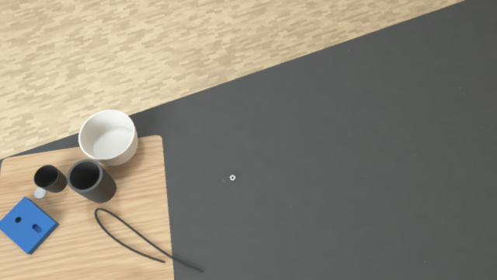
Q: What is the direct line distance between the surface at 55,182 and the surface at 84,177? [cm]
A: 5.4 cm
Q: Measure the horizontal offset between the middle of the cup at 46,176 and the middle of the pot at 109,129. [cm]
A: 14.3 cm
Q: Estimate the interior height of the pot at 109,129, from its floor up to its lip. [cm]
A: 5.6 cm
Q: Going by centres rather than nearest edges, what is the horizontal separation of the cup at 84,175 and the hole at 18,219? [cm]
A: 16.5 cm
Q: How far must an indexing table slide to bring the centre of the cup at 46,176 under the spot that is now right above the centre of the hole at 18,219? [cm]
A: 9.7 cm
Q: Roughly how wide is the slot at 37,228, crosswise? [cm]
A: 1.0 cm
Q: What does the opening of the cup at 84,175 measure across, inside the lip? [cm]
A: 5.6 cm
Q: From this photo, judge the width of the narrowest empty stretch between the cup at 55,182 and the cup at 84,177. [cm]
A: 4.2 cm
